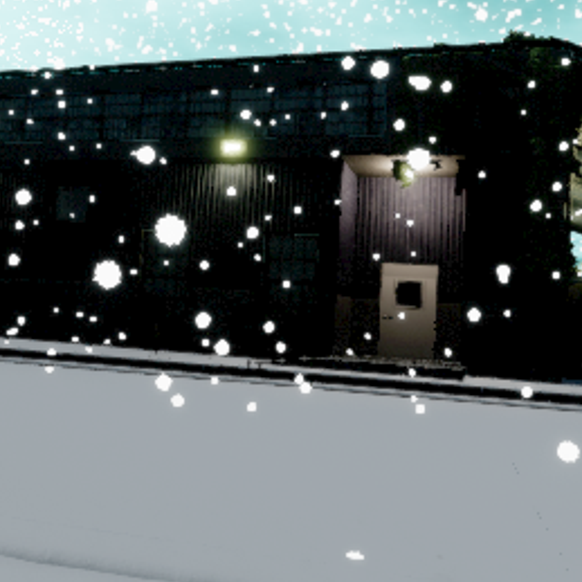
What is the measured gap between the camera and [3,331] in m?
20.5

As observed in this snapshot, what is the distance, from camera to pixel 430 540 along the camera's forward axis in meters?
4.47

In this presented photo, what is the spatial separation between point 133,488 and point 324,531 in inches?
59.1

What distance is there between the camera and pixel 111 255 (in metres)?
19.7

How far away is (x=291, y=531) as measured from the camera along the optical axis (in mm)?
4431

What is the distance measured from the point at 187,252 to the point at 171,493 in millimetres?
14444

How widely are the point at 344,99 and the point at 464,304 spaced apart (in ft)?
19.6

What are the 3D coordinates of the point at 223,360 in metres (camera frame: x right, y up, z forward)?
(-1.59, -1.55, 16.69)

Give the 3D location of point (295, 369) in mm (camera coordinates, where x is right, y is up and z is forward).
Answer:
(60, -1533, 14667)

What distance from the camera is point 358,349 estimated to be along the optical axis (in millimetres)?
19756

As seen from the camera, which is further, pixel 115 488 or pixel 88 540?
pixel 115 488

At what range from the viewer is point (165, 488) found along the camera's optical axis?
5275 mm

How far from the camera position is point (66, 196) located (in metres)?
20.2

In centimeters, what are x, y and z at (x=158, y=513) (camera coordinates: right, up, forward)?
(-85, -138, 463)

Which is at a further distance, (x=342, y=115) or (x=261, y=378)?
(x=342, y=115)

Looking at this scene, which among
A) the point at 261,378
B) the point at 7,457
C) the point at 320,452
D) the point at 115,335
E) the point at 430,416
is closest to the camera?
the point at 7,457

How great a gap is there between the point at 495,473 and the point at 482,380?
901cm

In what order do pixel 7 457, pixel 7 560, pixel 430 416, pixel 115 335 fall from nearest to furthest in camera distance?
pixel 7 560 < pixel 7 457 < pixel 430 416 < pixel 115 335

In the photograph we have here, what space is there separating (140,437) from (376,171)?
13268 millimetres

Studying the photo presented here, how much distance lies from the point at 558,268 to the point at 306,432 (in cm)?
1005

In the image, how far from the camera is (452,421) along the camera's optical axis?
34.5 ft

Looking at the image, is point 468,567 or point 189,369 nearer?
point 468,567

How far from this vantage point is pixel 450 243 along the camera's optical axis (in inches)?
757
